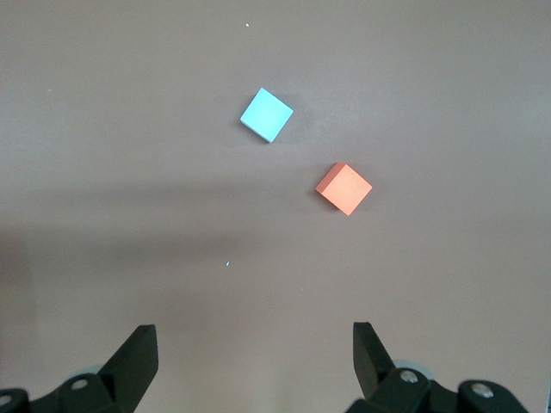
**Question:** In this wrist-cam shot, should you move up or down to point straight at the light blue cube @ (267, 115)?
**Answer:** Camera frame says up.

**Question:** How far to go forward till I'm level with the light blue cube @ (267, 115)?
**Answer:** Roughly 36.9 centimetres ahead of the tips.

